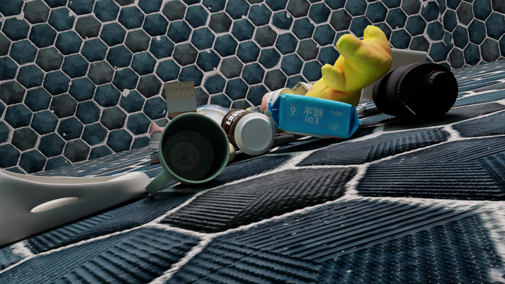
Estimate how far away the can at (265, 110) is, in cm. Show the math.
Edge pixels: (289, 88), (276, 132)
True size across the view ~ 9.1 cm
Size in the image = sqrt((289 - 276)**2 + (132 - 88)**2) = 46 px
Focal length ~ 360 px
Depth = focal length * true size / size in the image = 360 * 9.1 / 46 = 71.2 cm
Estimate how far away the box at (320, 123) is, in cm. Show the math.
Edge pixels: (273, 120), (361, 121)
True size across the view ~ 19.8 cm
Size in the image = sqrt((361 - 273)**2 + (121 - 120)**2) = 88 px
Depth = focal length * true size / size in the image = 360 * 19.8 / 88 = 81.0 cm
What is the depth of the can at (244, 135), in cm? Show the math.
Edge pixels: (221, 126), (274, 126)
True size across the view ~ 9.5 cm
Size in the image = 274 - 221 = 53 px
Depth = focal length * true size / size in the image = 360 * 9.5 / 53 = 64.5 cm
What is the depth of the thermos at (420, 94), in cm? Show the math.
Edge pixels: (372, 90), (458, 90)
True size across the view ~ 13.5 cm
Size in the image = 458 - 372 = 86 px
Depth = focal length * true size / size in the image = 360 * 13.5 / 86 = 56.5 cm
